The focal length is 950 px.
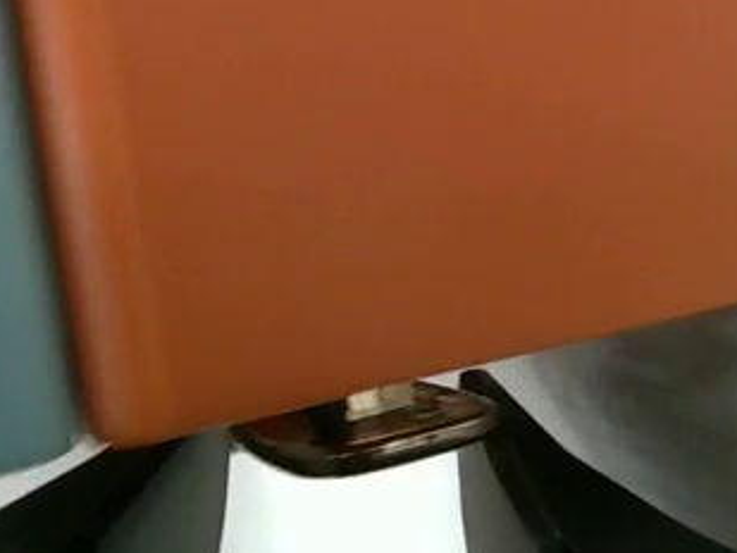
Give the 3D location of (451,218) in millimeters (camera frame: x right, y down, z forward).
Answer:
(7, -5, 78)

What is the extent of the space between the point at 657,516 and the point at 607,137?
35 mm

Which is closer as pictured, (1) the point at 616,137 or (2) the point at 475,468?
(1) the point at 616,137

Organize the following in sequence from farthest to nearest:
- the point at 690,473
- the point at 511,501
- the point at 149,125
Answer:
the point at 690,473
the point at 511,501
the point at 149,125

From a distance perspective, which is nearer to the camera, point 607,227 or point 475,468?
point 607,227

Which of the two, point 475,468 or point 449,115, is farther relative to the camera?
point 475,468

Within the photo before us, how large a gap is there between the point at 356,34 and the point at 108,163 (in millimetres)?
22

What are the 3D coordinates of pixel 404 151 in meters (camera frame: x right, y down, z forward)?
(0.003, -0.010, 0.076)

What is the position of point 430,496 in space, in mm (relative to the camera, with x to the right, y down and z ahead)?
(13, 47, 204)

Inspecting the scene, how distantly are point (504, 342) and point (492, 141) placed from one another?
17mm

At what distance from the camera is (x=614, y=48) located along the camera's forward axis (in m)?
0.084

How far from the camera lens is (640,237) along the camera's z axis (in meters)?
0.085

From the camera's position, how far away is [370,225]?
75 millimetres

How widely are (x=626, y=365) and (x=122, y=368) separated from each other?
8.4 cm

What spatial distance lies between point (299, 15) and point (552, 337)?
34mm

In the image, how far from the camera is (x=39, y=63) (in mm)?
67

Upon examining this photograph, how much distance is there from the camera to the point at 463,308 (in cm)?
7.9

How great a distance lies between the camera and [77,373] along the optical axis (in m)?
0.070

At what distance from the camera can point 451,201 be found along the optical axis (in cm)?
7.8

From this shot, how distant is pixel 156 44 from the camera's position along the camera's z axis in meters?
0.069

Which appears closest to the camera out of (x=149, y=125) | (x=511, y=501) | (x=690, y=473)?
(x=149, y=125)

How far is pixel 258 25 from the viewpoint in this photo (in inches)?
2.82

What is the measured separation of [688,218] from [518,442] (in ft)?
0.113
